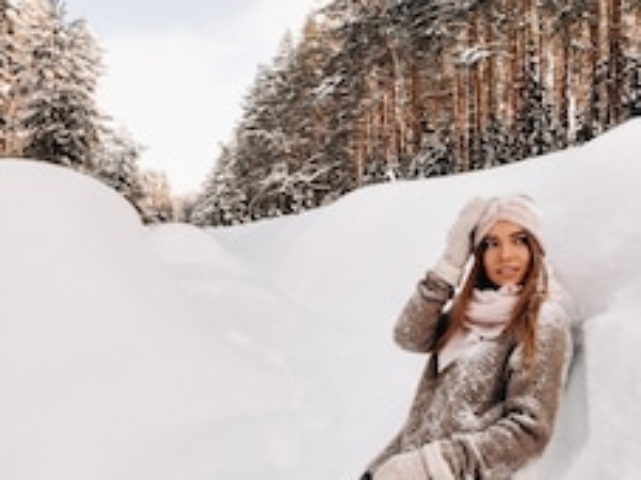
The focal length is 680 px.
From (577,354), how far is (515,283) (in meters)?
0.33

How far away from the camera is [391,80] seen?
1147 inches

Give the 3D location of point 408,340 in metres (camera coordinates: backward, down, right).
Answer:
(-2.73, 0.41, 0.38)

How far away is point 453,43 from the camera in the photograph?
24.4 metres

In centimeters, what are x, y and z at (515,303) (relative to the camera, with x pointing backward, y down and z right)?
(-240, 24, 72)

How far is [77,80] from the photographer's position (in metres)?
25.5

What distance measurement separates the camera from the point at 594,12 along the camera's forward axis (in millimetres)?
16810

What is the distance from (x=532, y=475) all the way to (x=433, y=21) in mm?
22243

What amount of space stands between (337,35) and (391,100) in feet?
12.0

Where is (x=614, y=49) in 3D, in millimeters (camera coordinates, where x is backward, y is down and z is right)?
(-15393, -4270, 6784)

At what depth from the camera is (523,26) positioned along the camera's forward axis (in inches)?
797

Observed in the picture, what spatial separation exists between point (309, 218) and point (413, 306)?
1032cm

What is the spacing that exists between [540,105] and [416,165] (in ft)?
25.6

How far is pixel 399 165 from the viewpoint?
2875 cm

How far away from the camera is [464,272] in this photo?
9.10 ft

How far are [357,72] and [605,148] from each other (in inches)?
1064

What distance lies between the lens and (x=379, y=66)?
28.5 meters

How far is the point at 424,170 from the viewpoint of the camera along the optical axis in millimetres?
26344
